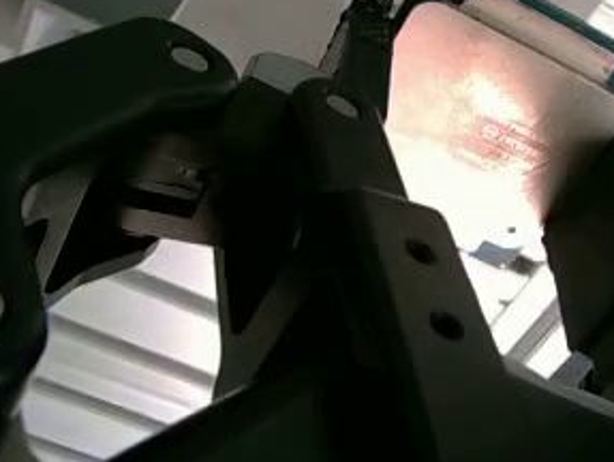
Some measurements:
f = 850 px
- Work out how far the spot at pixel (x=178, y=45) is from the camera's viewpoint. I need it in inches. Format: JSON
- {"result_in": 4.3}
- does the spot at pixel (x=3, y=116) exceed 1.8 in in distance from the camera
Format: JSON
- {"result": true}
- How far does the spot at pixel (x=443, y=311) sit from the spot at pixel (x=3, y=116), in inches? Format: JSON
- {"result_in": 1.8}
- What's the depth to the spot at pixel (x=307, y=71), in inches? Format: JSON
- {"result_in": 4.8}
